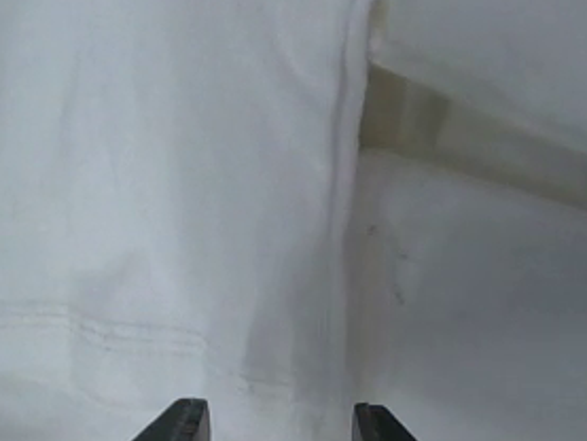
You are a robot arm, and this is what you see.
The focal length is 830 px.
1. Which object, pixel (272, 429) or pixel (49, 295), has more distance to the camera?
Pixel (49, 295).
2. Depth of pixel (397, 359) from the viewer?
0.160 m.
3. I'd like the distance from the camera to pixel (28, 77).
0.178 m.
